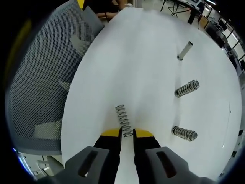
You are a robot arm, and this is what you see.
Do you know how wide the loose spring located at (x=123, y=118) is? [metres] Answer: 0.016 m
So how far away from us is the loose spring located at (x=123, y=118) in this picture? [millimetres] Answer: 132 mm
